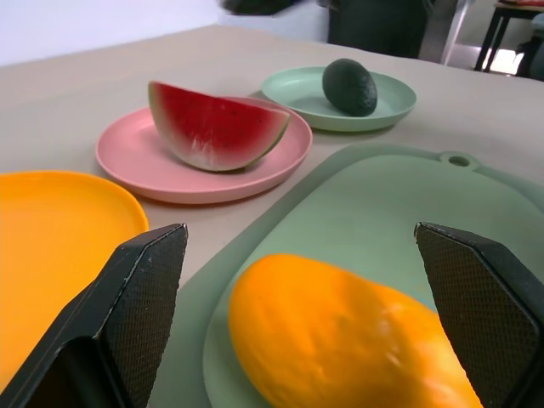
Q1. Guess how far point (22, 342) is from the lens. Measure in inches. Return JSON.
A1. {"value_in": 6.6}

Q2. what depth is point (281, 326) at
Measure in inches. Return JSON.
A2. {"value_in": 4.7}

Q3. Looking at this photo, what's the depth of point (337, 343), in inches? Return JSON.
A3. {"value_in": 4.4}

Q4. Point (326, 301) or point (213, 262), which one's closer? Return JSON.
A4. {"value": "point (326, 301)"}

